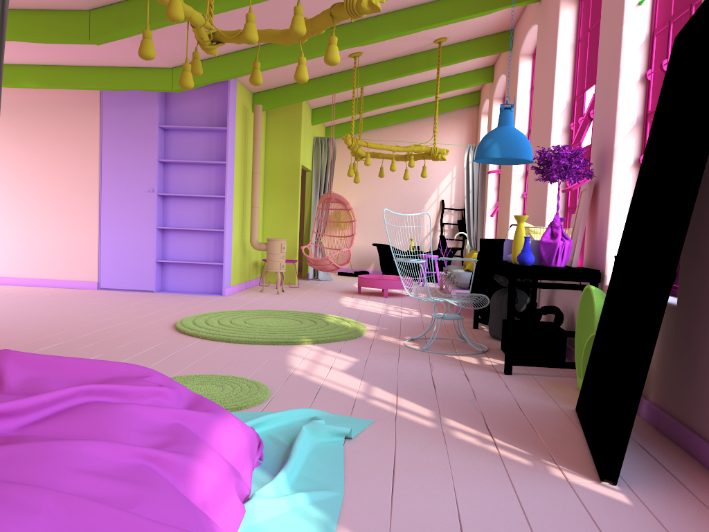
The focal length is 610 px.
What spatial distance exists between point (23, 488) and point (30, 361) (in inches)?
40.8

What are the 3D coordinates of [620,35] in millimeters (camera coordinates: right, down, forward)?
(1915, -1707, 4418)

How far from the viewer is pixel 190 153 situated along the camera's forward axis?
8768 mm

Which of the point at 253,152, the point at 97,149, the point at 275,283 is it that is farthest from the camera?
the point at 275,283

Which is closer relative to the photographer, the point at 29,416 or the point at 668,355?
the point at 29,416

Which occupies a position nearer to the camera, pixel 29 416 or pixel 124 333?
pixel 29 416

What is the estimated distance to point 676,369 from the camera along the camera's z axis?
3273 millimetres

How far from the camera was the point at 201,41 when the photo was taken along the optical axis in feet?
14.9

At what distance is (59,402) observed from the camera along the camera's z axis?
2.07m

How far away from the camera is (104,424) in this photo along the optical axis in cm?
200

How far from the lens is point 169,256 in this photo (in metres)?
8.90

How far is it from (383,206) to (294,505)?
1178cm

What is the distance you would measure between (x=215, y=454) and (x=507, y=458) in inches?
56.0

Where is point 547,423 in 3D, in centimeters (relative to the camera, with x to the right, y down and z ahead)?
(108, 84, 343)

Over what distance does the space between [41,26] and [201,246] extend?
3.75 metres

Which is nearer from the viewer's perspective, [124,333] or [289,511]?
[289,511]

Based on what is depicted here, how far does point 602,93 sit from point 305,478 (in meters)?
3.81

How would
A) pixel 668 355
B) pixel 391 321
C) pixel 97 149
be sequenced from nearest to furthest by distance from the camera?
pixel 668 355
pixel 391 321
pixel 97 149

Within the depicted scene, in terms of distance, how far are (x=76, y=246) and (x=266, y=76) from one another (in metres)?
3.65

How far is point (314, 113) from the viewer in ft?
38.0

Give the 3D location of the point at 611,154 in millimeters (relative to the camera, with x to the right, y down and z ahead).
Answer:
(1880, -866, 4500)

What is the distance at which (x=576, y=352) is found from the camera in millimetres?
4343

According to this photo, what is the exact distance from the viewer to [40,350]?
187 inches
